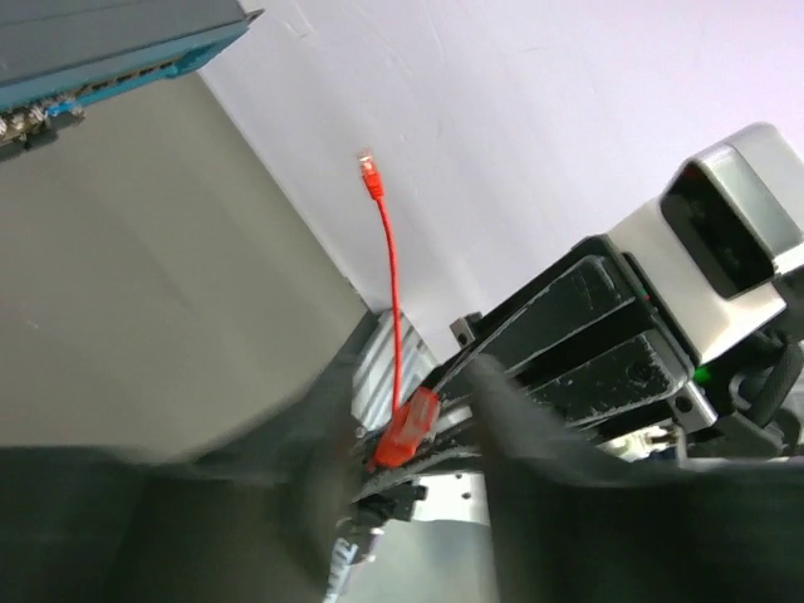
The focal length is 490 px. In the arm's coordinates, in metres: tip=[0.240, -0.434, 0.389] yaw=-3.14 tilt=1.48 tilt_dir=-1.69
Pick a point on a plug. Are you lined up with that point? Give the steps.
Plug: pixel (407, 430)
Where the gripper would land if lowered straight down: (15, 497)
Gap right in the image ≈ 0.021 m
Gap up in the image ≈ -0.011 m (measured in the arm's xy plane; from this camera angle, the point appears above the landing spot)
Image right, in the arm's axes = (cos(yaw), sin(yaw)) = (cos(-3.14), sin(-3.14)) = (-1.000, -0.002)
Image up, in the arm's axes = (-sin(yaw), cos(yaw)) = (0.002, -1.000)
Move = gap right × image right + gap up × image up = 0.021 × (-1.000, -0.002) + (-0.011) × (0.002, -1.000) = (-0.021, 0.011) m
Goal = tip + move = (0.240, -0.434) + (-0.021, 0.011) = (0.219, -0.423) m
Distance to move = √((-0.021)² + 0.011²) = 0.024 m
Lined up (within 0.02 m)? 0.024 ≥ 0.02, so no
